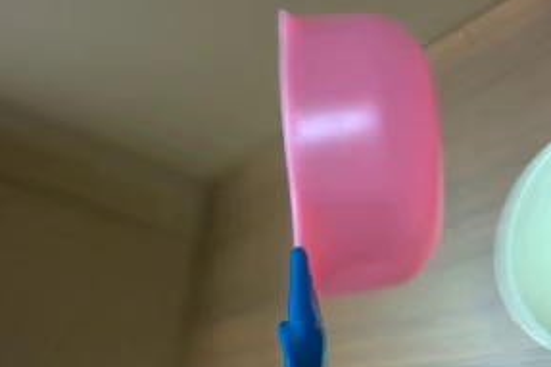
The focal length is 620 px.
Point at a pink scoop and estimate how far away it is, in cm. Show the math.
Position in the image: (359, 110)
Edge pixels: (352, 16), (374, 286)
Span in pixels = √((374 − 352)² + (286 − 16)²) = 271 px
Physical span ≈ 6.0 cm
Distance = focal length × physical span / span in pixels = 620 × 6.0 / 271 = 13.7 cm
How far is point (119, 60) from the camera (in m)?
0.81
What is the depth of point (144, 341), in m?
1.01
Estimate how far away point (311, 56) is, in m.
0.13
